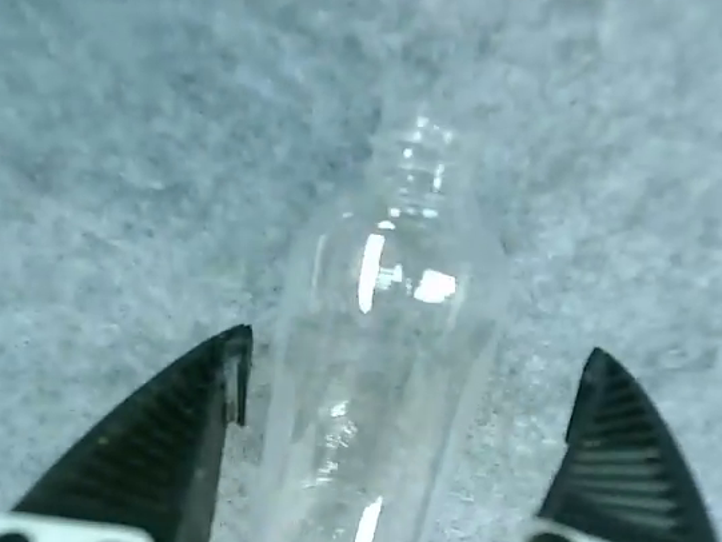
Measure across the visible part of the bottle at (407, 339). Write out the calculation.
Actual span ≈ 5.3 cm
Endpoints: (279, 311), (493, 359)
Span in pixels = √((493 - 279)² + (359 - 311)²) = 219 px
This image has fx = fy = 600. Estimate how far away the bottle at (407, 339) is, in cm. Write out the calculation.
Distance = focal length × actual span / span in pixels = 600 × 5.3 / 219 = 14.5 cm
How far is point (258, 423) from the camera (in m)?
0.15
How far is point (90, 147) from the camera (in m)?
0.13
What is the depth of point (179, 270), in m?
0.14
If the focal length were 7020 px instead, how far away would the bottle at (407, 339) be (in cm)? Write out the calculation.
Distance = focal length × actual span / span in pixels = 7020 × 5.3 / 219 = 169.9 cm
